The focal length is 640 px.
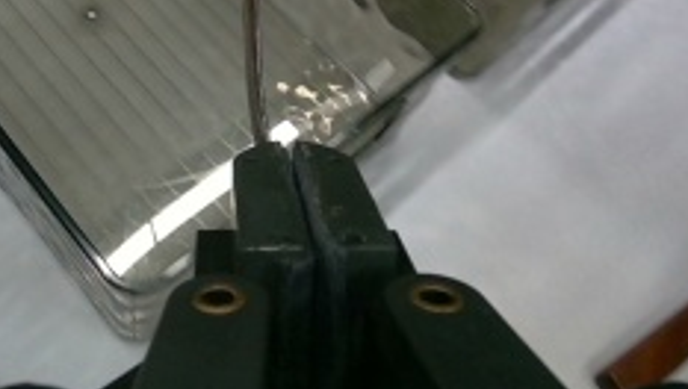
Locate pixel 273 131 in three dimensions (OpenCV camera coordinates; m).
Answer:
(-0.031, -0.027, 0.270)

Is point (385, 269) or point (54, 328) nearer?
point (385, 269)

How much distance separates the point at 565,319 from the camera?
276 mm

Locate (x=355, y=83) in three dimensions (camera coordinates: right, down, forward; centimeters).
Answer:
(0.4, -5.0, 29.1)

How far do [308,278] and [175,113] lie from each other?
196 mm

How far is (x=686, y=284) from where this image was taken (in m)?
0.300

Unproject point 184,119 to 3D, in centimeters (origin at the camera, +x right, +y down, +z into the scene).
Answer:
(-6.7, -3.1, 26.1)

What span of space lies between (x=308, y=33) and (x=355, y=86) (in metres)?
0.034

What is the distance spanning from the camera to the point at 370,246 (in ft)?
0.263

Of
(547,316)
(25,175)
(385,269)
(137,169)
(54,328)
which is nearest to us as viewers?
(385,269)

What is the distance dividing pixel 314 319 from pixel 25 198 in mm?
162

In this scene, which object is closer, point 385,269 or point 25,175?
point 385,269

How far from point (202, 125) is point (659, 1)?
266 millimetres

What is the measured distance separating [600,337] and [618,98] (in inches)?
4.81

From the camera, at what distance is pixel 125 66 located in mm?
262

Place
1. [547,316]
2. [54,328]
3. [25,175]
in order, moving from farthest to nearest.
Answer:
[547,316]
[54,328]
[25,175]

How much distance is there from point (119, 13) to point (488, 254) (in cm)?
19.0

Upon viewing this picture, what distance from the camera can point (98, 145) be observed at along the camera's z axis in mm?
245

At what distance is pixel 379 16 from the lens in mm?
256

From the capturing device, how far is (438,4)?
0.764 ft

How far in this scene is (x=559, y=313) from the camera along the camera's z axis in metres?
0.276

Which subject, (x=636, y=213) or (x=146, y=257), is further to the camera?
(x=636, y=213)

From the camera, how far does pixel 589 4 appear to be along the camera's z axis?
14.05 inches
